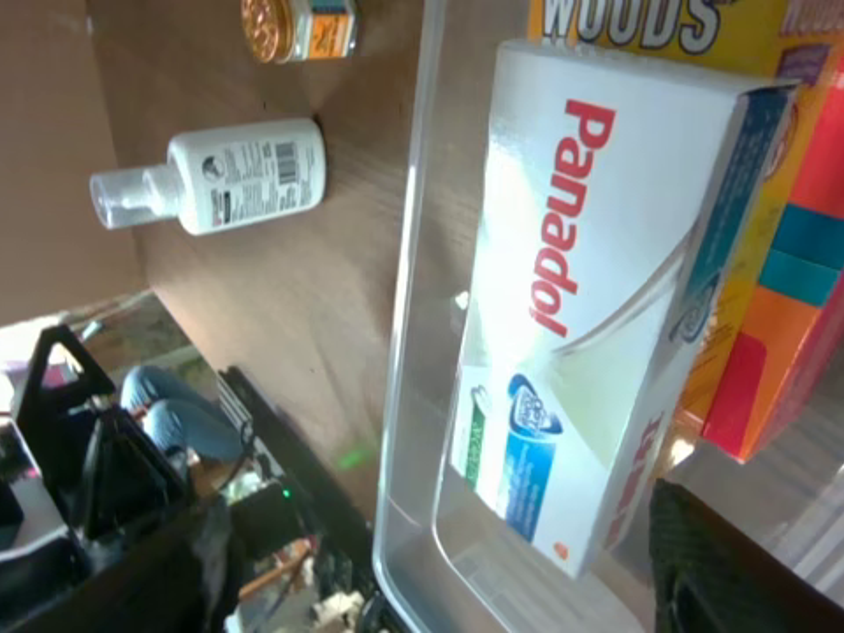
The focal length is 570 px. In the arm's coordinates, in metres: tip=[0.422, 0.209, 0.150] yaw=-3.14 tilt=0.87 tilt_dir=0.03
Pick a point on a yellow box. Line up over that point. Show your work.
Yellow box: at (771, 37)
Where the gripper would land: (590, 412)
Offset right in the picture ~ 0.009 m
Offset up in the picture ~ 0.073 m
Picture right, in the arm's axes = (cos(yaw), sin(yaw)) = (cos(-3.14), sin(-3.14)) = (-1.000, -0.002)
Picture up, in the arm's axes = (-sin(yaw), cos(yaw)) = (0.002, -1.000)
Move = offset right * picture right + offset up * picture up = 0.009 * (-1.000, -0.002) + 0.073 * (0.002, -1.000) = (-0.009, -0.073) m
New position = tip + move = (0.422, 0.209) + (-0.009, -0.073) = (0.413, 0.136) m
Distance to move = sqrt((-0.009)**2 + (-0.073)**2) = 0.074 m
Lined up to begin with (within 0.02 m)? 0.074 >= 0.02, so no
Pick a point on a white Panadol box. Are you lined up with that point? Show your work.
White Panadol box: at (630, 138)
Where the gripper would land: (590, 412)
Offset right in the picture ~ 0.000 m
Offset up in the picture ~ 0.057 m
Picture right, in the arm's axes = (cos(yaw), sin(yaw)) = (cos(-3.14), sin(-3.14)) = (-1.000, -0.002)
Picture up, in the arm's axes = (-sin(yaw), cos(yaw)) = (0.002, -1.000)
Move = offset right * picture right + offset up * picture up = 0.000 * (-1.000, -0.002) + 0.057 * (0.002, -1.000) = (0.000, -0.057) m
New position = tip + move = (0.422, 0.209) + (0.000, -0.057) = (0.422, 0.152) m
Distance to move = sqrt(0.000**2 + (-0.057)**2) = 0.057 m
Lined up (within 0.02 m)? 0.057 >= 0.02, so no
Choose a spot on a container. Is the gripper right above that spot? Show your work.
Container: at (240, 176)
Where the gripper would land: (590, 412)
Offset right in the picture ~ -0.286 m
Offset up in the picture ~ -0.004 m
Picture right, in the arm's axes = (cos(yaw), sin(yaw)) = (cos(-3.14), sin(-3.14)) = (-1.000, -0.002)
Picture up, in the arm's axes = (-sin(yaw), cos(yaw)) = (0.002, -1.000)
Move = offset right * picture right + offset up * picture up = -0.286 * (-1.000, -0.002) + (-0.004) * (0.002, -1.000) = (0.286, 0.005) m
New position = tip + move = (0.422, 0.209) + (0.286, 0.005) = (0.708, 0.214) m
Distance to move = sqrt(0.286**2 + 0.005**2) = 0.286 m
Lined up (within 0.02 m)? 0.286 >= 0.02, so no
